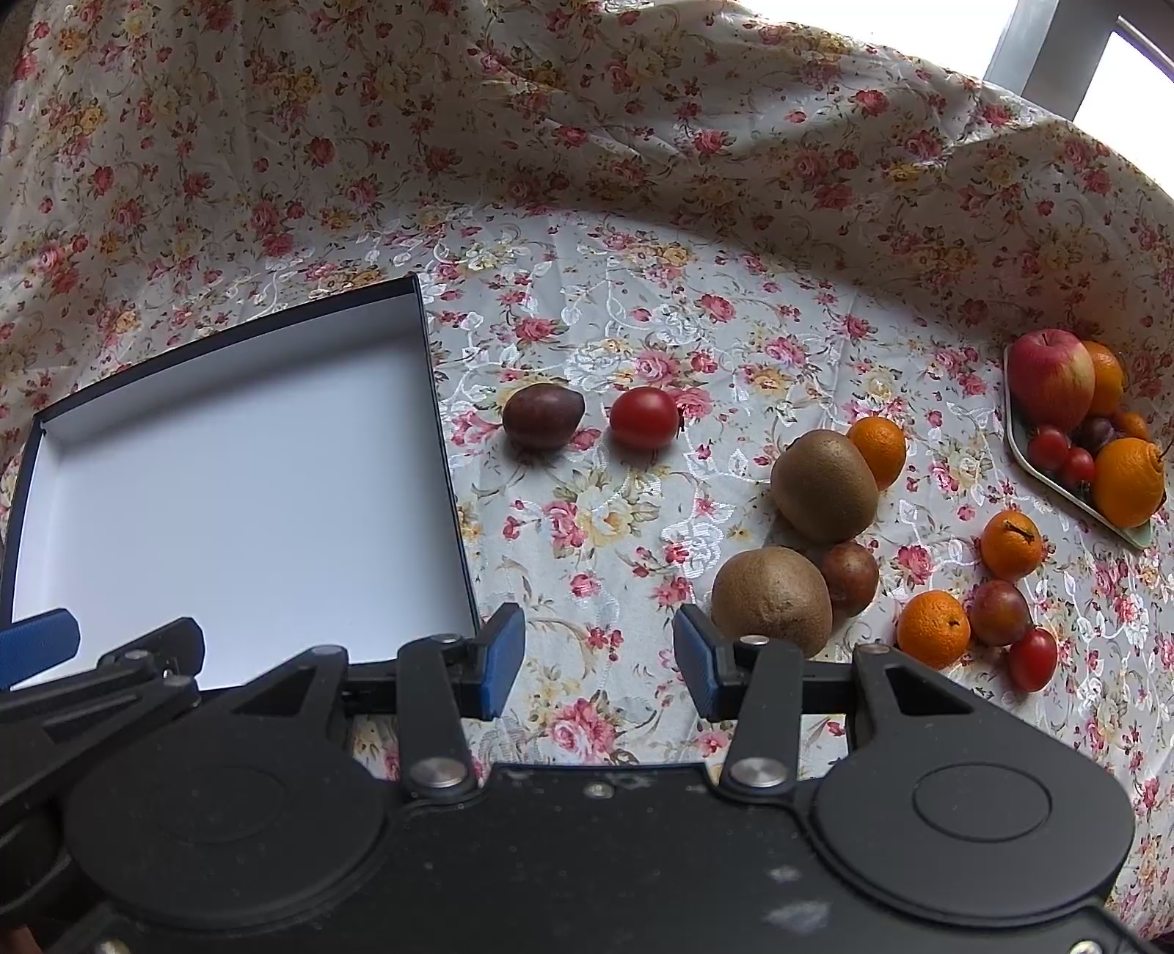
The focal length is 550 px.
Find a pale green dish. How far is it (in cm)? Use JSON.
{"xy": [1057, 489], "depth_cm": 29.1}
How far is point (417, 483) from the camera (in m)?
0.270
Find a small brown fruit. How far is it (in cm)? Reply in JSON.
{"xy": [850, 577], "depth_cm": 23.1}
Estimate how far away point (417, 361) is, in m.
0.306
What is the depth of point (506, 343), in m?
0.327
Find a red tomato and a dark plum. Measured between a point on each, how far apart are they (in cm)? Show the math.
Red tomato: pixel (644, 417), depth ≈ 27.8 cm
Dark plum: pixel (544, 415), depth ≈ 27.2 cm
Gap in the image plane ≈ 5.1 cm
Depth gap = 27.8 − 27.2 = 0.6 cm
Total distance = √(gap in the image plane² + depth gap²) = √(5.1² + 0.6²) = 5.1 cm
